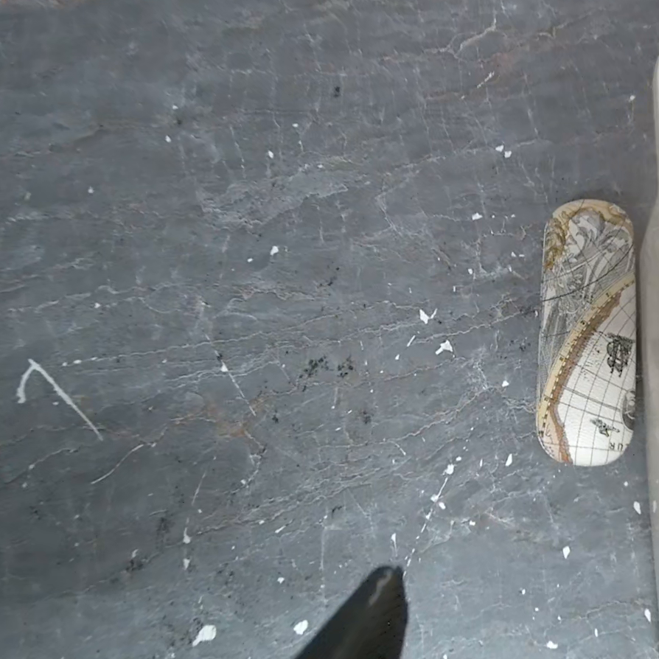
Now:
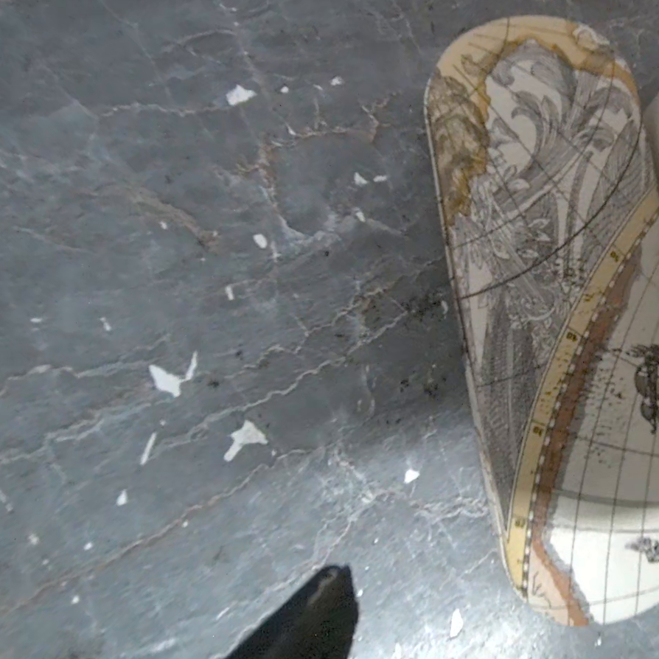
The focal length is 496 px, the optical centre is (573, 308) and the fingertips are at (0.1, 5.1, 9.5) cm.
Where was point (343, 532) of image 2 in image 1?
[471, 399]
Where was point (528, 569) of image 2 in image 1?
[545, 421]
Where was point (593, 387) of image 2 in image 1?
[587, 345]
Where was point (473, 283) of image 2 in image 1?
[547, 295]
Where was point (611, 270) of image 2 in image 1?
[604, 299]
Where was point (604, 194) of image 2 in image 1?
[607, 269]
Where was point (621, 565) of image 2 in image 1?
[586, 429]
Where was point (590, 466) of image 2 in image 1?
[580, 378]
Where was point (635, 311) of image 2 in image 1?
[612, 318]
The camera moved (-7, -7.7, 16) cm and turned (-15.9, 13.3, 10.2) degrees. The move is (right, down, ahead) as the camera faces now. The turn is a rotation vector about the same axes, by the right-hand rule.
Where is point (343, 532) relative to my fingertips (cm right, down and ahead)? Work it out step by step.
Match in image 1: (471, 399)
Lens distortion: small
Without the rotation = (471, 399) rotated by (15.9, -13.3, -10.2) degrees = (352, 290)
Parallax in y = 290 - 532 = -242 px
Pixels from centre = 290 - 308 = -18 px
Depth = (focal length × move down - pixels from centre × move ahead) / parallax = (496 × (-7.7) - (-18) × 16) / (-242) = (-3819.2 - (-288)) / (-242) = -3531.2 / (-242) = 14.6 cm
Right of the camera ≈ -6.8 cm
Down from the camera ≈ 6.1 cm
Offset = (right, down, depth) - fingertips = (-6.8, 6.1, 14.6) - (0.1, 5.1, 9.5) = (-6.9, 1.0, 5.1) cm
Between the fingers? no
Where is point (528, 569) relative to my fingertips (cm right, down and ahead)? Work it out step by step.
Match in image 1: (545, 421)
Lens distortion: small
Without the rotation = (545, 421) rotated by (15.9, -13.3, -10.2) degrees = (437, 297)
Parallax in y = 297 - 569 = -272 px
Pixels from centre = 297 - 308 = -11 px
Depth = (focal length × move down - pixels from centre × move ahead) / parallax = (496 × (-7.7) - (-11) × 16) / (-272) = (-3819.2 - (-176)) / (-272) = -3643.2 / (-272) = 13.4 cm
Right of the camera ≈ -1.2 cm
Down from the camera ≈ 6.6 cm
Offset = (right, down, depth) - fingertips = (-1.2, 6.6, 13.4) - (0.1, 5.1, 9.5) = (-1.3, 1.5, 3.9) cm
Between the fingers? no
